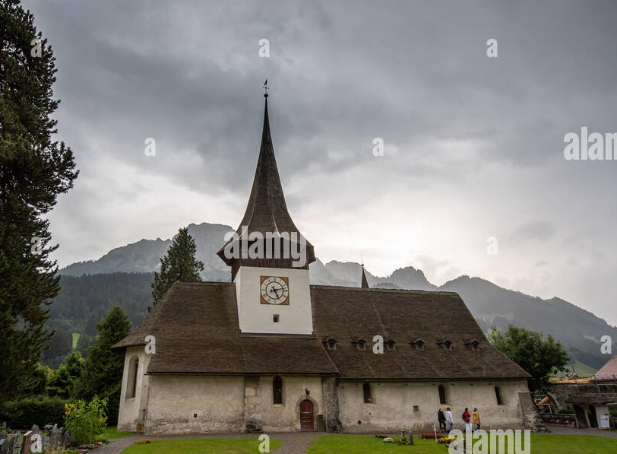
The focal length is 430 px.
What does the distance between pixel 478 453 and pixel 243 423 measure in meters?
13.5

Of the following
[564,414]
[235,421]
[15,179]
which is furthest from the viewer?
[564,414]

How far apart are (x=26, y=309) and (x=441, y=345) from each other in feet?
97.2

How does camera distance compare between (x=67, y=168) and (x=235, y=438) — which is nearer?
(x=67, y=168)

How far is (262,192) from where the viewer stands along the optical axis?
117 feet

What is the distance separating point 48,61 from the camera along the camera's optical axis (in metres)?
17.7

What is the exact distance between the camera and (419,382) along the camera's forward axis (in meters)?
30.6

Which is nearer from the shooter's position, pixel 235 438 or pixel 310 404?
pixel 235 438

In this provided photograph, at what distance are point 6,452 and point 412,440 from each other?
1908 cm

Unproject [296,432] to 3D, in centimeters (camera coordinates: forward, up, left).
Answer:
(2593, -1307, 73)

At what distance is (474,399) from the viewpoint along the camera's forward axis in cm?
3160

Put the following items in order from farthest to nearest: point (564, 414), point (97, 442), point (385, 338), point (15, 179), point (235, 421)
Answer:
point (564, 414) > point (385, 338) > point (235, 421) > point (97, 442) > point (15, 179)

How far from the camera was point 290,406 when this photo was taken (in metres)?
26.9

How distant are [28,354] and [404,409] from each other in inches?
948

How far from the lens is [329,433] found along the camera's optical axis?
25748mm

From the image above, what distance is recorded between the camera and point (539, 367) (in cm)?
4182

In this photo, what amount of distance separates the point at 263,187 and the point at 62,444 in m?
23.6

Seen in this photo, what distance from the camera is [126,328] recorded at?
3634 centimetres

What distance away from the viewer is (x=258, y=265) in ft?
105

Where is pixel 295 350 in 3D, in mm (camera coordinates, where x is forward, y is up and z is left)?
(29269, -8693, 889)

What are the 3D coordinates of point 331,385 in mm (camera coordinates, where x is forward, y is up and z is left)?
(27899, -10632, -1537)

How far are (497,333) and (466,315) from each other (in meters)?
15.5

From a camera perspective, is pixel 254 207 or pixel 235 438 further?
pixel 254 207
